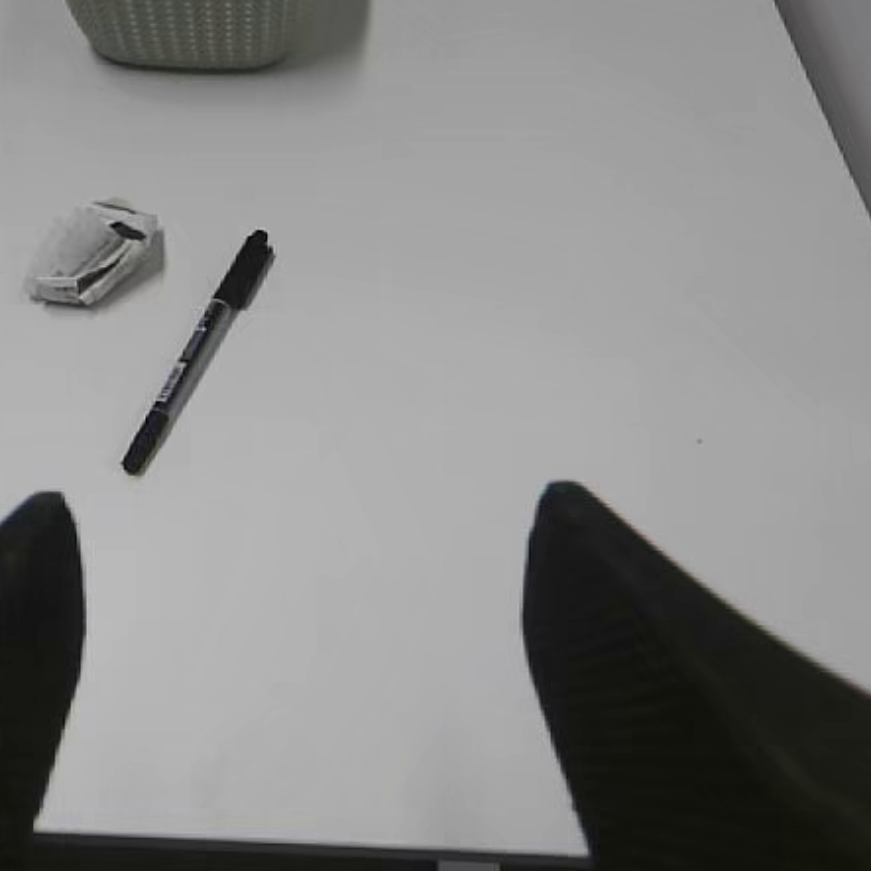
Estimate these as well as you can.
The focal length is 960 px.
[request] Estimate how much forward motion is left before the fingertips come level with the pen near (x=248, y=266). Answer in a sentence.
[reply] The remaining forward travel before the fingers are even with the pen near (x=248, y=266) is 0.327 m.
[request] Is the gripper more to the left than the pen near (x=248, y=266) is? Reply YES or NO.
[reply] NO
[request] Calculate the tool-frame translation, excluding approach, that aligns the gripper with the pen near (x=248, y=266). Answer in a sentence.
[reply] To line the gripper up with the pen near (x=248, y=266) in its own frame, it should move 0.023 m to the left and 0.071 m down.
